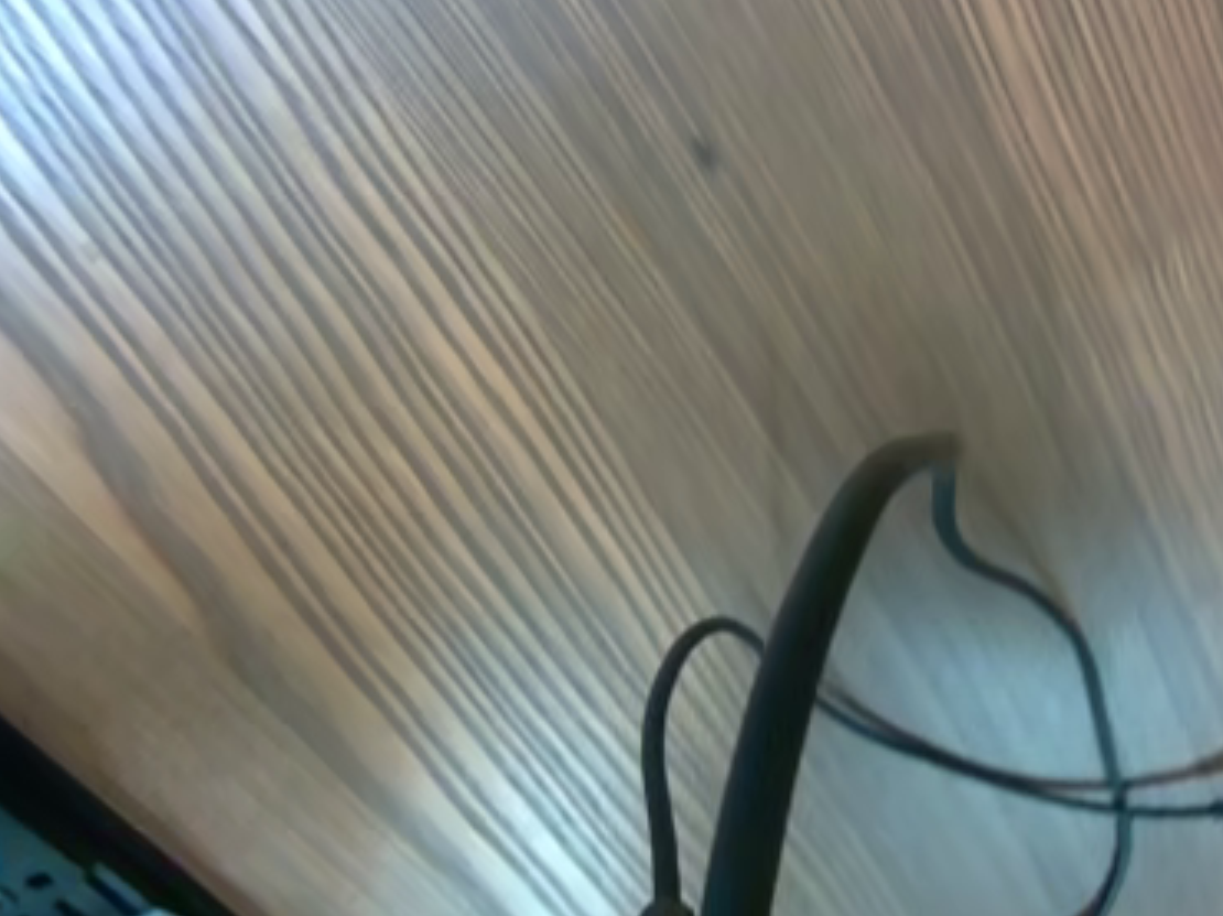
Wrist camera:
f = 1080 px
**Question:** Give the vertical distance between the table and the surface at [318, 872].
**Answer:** about 0.000 metres

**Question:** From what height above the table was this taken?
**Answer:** about 0.263 metres

